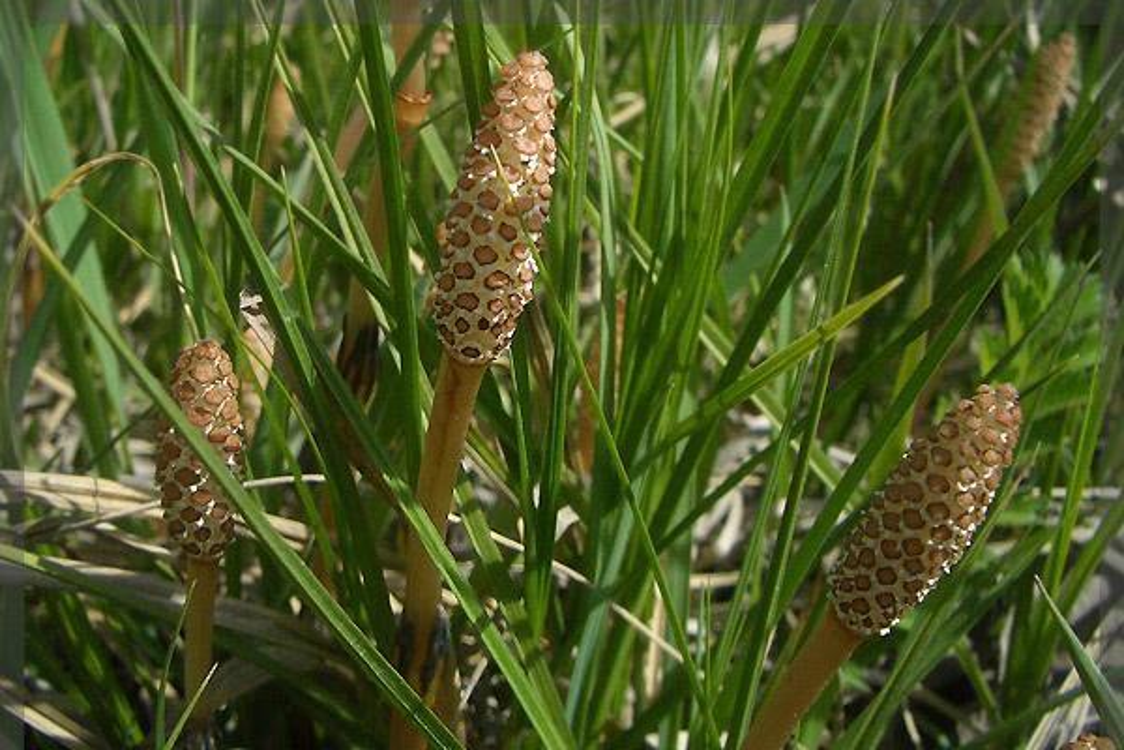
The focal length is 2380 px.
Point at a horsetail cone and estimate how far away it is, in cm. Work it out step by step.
Location: (497, 214)
Edge pixels: (463, 360), (534, 53)
Size in pixels = √((534 − 463)² + (360 − 53)²) = 315 px
Actual size ≈ 3.1 cm
Distance = focal length × actual size / size in pixels = 2380 × 3.1 / 315 = 23.4 cm
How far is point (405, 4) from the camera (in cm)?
30.5
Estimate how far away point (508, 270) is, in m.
0.236
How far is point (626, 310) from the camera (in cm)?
31.7
